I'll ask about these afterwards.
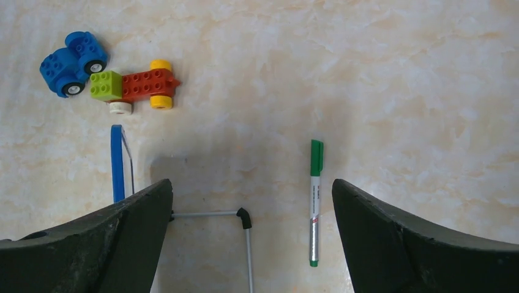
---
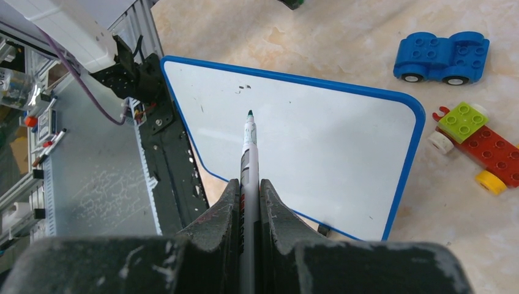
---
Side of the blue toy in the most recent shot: right.
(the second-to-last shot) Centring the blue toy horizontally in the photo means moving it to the right.
